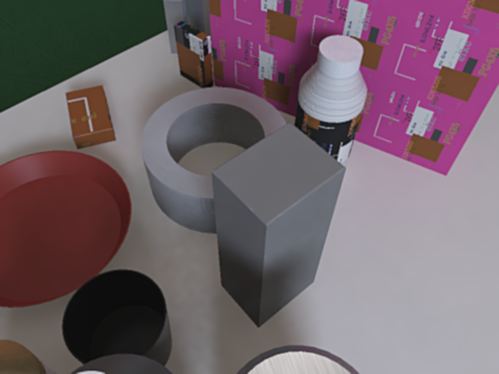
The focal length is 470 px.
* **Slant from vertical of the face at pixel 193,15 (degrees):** 0 deg
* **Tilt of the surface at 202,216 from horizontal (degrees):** 90 deg
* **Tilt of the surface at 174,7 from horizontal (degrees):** 90 deg
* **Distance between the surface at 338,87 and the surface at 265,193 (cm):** 14 cm
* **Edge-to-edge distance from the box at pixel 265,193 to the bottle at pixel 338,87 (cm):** 7 cm
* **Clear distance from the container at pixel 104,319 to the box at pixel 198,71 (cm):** 22 cm
